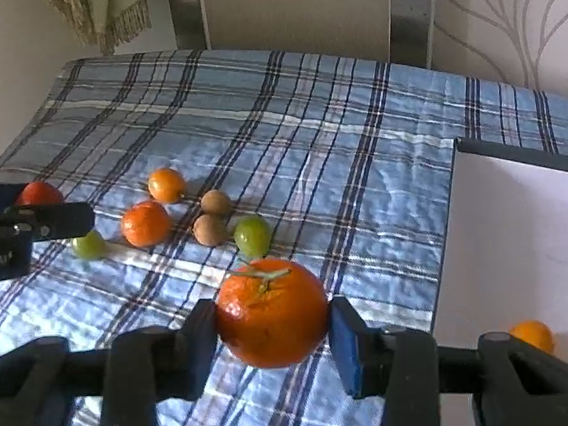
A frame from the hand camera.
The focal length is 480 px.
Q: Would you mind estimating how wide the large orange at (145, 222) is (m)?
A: 0.039
